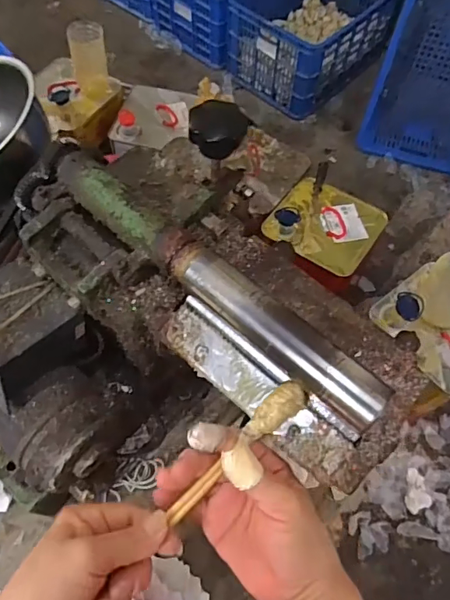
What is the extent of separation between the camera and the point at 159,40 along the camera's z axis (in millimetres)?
1953

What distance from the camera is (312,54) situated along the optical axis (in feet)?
5.06

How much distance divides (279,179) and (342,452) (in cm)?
95.5

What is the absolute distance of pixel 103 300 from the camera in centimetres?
37.0

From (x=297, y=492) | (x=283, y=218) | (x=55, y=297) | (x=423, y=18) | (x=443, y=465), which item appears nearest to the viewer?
(x=297, y=492)

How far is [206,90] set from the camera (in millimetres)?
1167

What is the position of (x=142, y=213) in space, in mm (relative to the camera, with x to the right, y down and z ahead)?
(-63, -66, 358)

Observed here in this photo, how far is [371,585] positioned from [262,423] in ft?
3.29

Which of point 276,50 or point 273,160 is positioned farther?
point 276,50

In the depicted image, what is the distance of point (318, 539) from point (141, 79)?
1.92 meters

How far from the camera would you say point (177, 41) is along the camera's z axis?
191.7 centimetres

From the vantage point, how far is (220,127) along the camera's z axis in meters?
0.33

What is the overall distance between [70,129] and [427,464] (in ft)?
4.19

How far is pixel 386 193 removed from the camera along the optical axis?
1680 mm

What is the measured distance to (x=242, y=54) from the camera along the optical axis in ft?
5.75

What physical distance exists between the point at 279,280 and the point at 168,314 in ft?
0.31

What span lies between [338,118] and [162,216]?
163.2 centimetres

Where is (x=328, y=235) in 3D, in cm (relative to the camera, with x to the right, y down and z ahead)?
(24.1, -15.0, 109.2)

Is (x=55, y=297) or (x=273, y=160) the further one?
(x=273, y=160)

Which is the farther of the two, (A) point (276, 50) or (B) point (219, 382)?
(A) point (276, 50)

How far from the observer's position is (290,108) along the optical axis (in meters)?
1.74

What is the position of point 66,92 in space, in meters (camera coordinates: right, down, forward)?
(-0.419, -0.549, 1.240)

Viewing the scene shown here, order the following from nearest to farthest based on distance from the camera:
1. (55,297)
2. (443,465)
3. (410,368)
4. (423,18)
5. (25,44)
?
(410,368), (55,297), (443,465), (423,18), (25,44)
